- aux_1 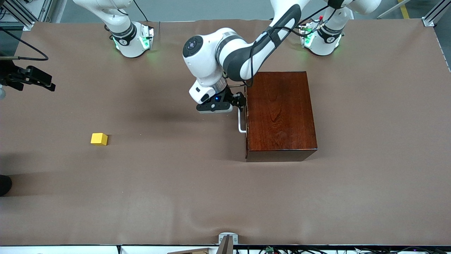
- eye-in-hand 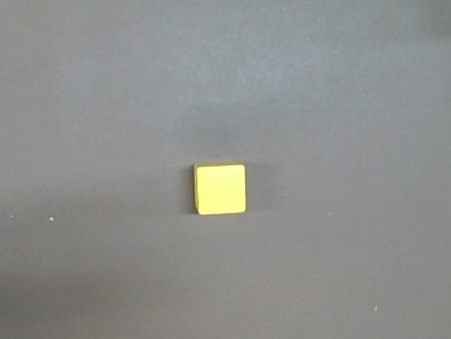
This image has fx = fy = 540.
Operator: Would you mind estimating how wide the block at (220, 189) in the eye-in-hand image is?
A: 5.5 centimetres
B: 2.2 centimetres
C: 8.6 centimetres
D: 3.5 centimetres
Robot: A: 5.5 centimetres
